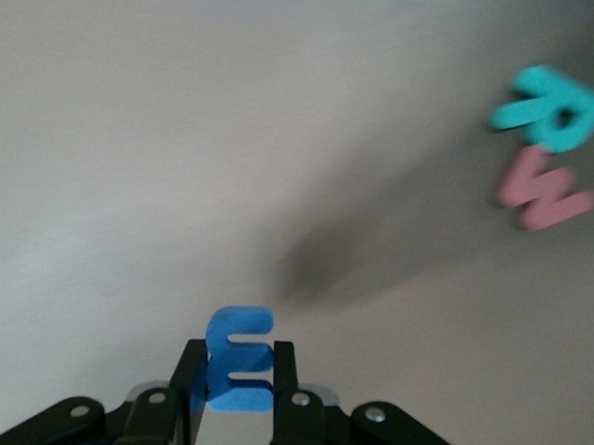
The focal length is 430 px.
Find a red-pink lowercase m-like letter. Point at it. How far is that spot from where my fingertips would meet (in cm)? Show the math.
Where the fingertips would meet: at (239, 378), depth ~ 16.4 cm
Red-pink lowercase m-like letter: at (546, 190), depth ~ 17.3 cm
Forward = object depth - fingertip depth = 17.3 - 16.4 = 0.9 cm
Right of the fingertips ~ 12.3 cm
Down from the fingertips ~ -7.2 cm
Total distance = sqrt(forward**2 + right**2 + down**2) = sqrt(0.9**2 + 12.3**2 + (-7.2)**2) = 14.3 cm
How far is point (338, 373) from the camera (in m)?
0.207
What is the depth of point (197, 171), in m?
0.194
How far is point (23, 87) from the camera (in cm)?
19.4
